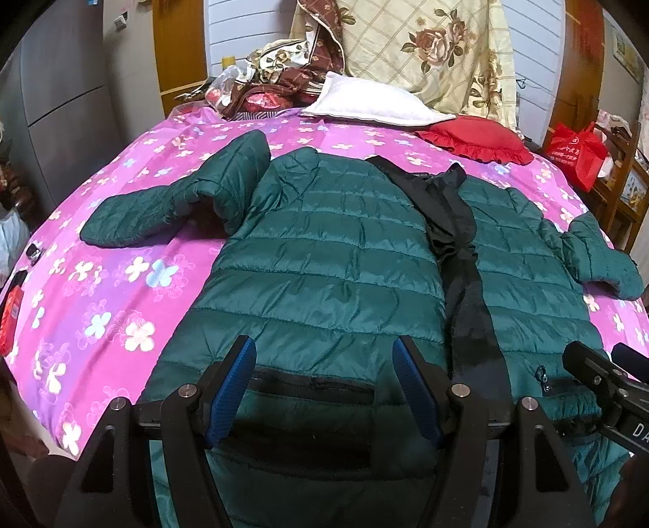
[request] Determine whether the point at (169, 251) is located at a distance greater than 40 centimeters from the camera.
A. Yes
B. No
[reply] B. No
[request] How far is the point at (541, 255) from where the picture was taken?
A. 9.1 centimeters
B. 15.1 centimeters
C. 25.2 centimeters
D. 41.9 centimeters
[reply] C. 25.2 centimeters
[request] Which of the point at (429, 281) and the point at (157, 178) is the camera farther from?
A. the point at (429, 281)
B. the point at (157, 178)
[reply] B. the point at (157, 178)
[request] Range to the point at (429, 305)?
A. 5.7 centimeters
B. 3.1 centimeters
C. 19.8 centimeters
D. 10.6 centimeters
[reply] C. 19.8 centimeters
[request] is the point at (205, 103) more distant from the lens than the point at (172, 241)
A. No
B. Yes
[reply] B. Yes
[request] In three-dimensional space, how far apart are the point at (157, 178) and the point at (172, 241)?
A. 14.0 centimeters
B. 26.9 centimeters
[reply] B. 26.9 centimeters
